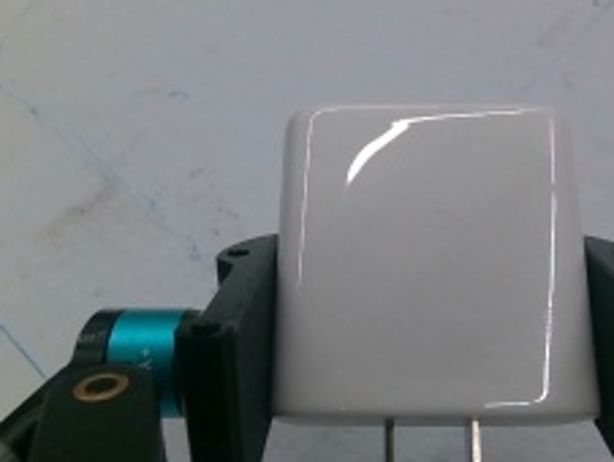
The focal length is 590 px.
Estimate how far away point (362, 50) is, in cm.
20.1
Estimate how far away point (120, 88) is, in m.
0.204
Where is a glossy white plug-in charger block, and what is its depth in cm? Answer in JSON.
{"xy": [433, 330], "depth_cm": 7.2}
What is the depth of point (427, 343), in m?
0.072
